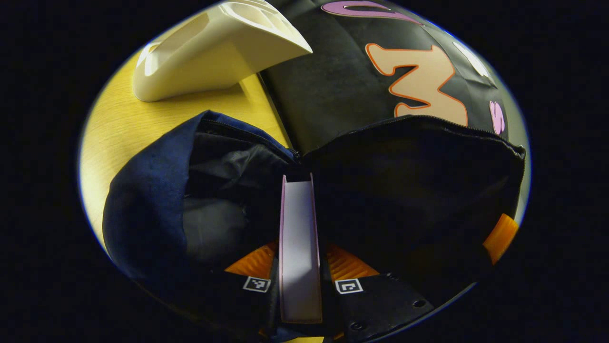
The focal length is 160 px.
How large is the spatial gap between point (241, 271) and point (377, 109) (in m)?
0.43

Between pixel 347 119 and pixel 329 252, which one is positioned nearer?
pixel 329 252

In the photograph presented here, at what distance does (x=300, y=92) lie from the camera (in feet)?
1.17

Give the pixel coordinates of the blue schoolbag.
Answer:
[147, 190]

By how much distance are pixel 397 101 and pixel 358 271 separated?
0.42 metres

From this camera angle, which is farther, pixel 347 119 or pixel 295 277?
pixel 347 119

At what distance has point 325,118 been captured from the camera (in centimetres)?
38.2

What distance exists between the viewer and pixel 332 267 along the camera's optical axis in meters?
0.09

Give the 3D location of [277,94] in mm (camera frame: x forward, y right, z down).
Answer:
(378, -81, -259)

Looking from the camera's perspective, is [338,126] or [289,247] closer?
[289,247]

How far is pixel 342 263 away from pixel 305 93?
413mm

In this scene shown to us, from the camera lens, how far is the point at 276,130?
38.8cm

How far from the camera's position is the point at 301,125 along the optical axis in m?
0.41

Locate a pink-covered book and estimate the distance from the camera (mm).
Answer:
(297, 214), 133 mm

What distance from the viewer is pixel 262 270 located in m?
0.09

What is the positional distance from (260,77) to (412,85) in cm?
43.0

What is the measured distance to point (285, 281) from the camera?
8.8 cm

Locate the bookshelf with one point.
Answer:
[213, 52]

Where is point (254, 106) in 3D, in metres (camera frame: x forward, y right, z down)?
(0.308, -0.118, -0.178)

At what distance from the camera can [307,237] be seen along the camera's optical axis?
11.7cm
